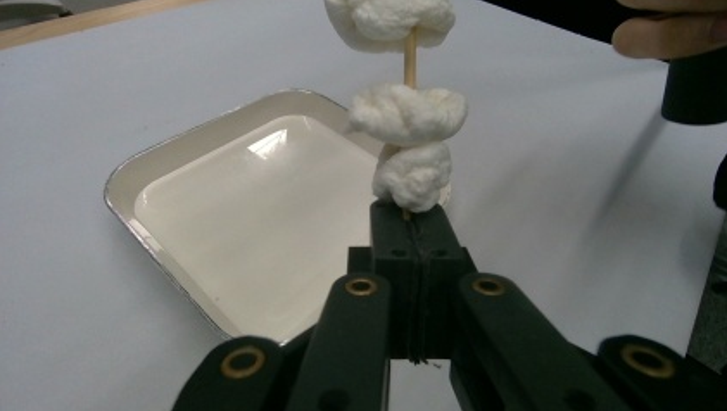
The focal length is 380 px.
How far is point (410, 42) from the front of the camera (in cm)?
10.0

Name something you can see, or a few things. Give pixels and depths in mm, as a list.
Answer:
- thin wooden skewer [411,57]: 103 mm

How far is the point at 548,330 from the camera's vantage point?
0.059 metres

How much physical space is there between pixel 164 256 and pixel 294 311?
73 millimetres

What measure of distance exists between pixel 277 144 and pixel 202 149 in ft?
0.155

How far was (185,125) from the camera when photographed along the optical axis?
10.46 inches

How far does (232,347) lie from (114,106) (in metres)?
0.285

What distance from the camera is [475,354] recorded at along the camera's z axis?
0.065m

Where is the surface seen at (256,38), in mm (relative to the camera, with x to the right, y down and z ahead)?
(-104, -161, 361)

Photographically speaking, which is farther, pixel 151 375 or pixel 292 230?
pixel 292 230

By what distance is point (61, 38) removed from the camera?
33.6 centimetres

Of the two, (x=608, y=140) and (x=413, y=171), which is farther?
(x=608, y=140)

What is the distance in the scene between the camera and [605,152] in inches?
10.95

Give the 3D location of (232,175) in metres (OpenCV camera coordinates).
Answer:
(-0.082, -0.019, 0.234)

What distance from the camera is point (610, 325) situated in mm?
185

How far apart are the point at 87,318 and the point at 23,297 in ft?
0.112

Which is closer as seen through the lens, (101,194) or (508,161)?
(101,194)

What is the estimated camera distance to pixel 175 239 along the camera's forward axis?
0.654 ft
